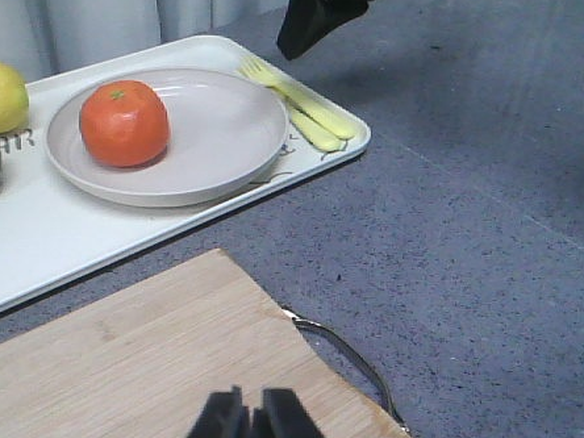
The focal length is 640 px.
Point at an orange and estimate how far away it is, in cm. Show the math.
Location: (125, 130)
Edges: (79, 123), (167, 123)
Size in pixels = 167 − 79 = 88 px
True size ≈ 6.7 cm
Distance = focal length × true size / size in pixels = 640 × 6.7 / 88 = 48.7 cm
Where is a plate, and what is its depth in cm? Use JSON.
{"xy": [228, 121], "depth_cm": 58.2}
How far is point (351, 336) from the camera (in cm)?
40.1
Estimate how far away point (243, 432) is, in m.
0.113
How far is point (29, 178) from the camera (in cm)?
52.2
